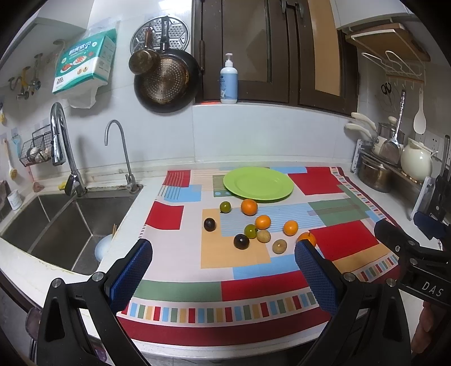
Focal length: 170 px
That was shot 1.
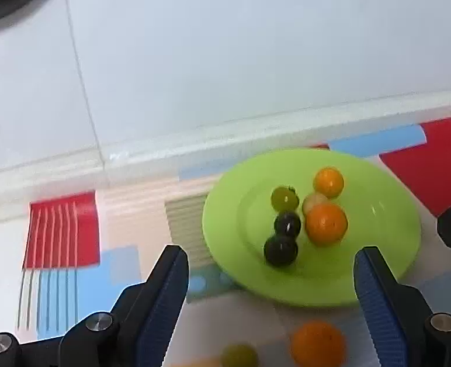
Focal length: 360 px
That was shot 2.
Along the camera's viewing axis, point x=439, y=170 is 16 in out.
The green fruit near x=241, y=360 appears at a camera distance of 9 in.
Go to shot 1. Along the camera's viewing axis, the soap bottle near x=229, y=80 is 19 in out.
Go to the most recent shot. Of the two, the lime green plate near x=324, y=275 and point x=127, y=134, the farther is point x=127, y=134.
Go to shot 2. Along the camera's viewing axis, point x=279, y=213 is 13 in out.
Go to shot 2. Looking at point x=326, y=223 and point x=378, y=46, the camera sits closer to point x=326, y=223.
